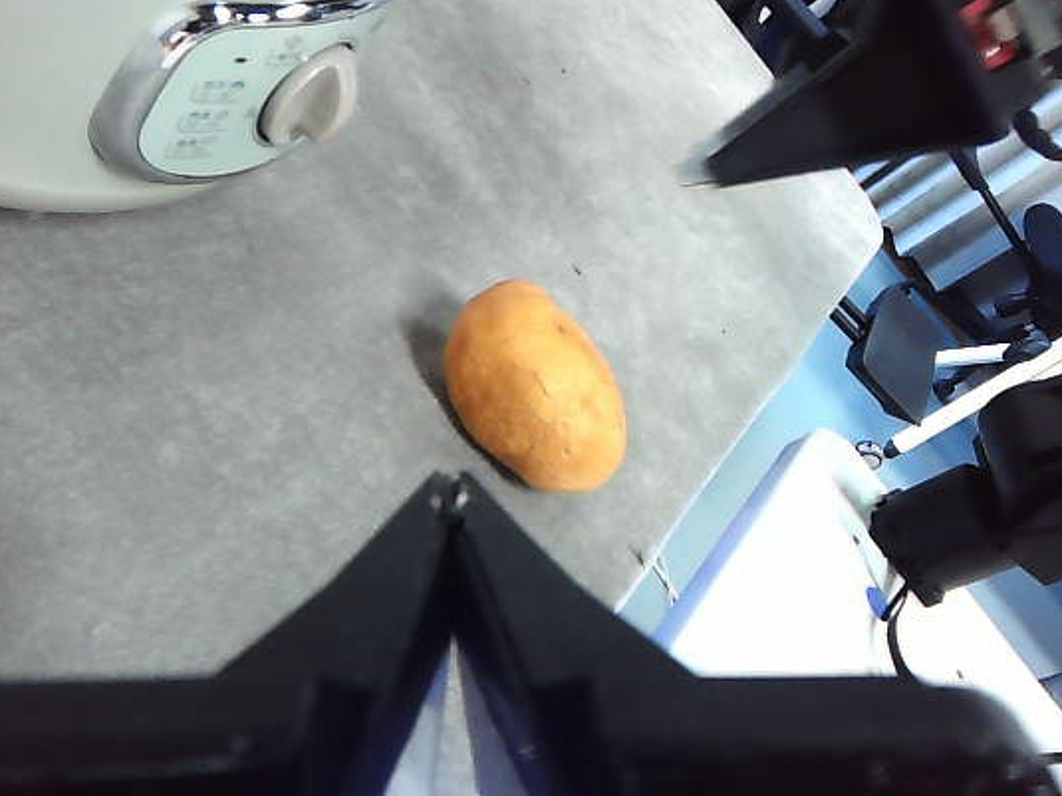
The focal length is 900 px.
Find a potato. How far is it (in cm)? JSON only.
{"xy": [534, 390], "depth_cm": 34.7}
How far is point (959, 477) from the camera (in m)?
0.500
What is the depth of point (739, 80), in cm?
81.3
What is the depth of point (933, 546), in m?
0.505
